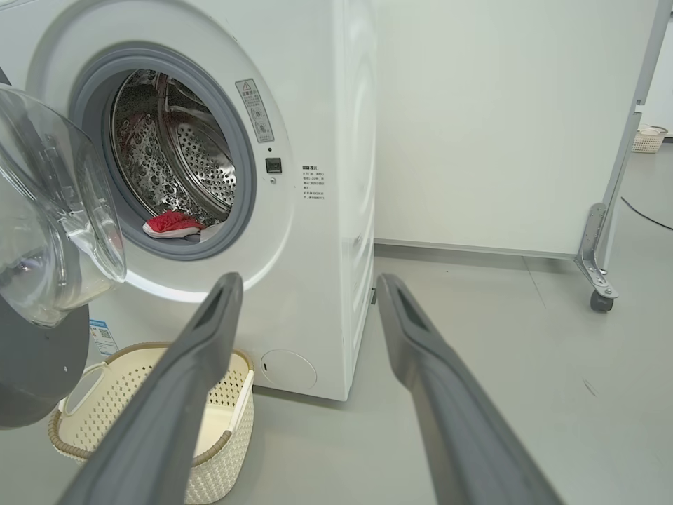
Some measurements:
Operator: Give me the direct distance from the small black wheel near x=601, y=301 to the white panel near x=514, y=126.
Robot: 0.467 m
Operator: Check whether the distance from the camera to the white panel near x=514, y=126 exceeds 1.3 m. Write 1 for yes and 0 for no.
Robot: 0
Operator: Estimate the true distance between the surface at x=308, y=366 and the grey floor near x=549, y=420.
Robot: 0.425 m
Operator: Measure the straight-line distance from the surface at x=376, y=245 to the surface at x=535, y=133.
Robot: 0.524 m
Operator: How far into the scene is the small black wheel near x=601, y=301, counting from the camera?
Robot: 0.880 m
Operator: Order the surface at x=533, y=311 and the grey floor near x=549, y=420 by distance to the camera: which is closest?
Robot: The grey floor near x=549, y=420
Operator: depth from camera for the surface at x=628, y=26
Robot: 0.772 m
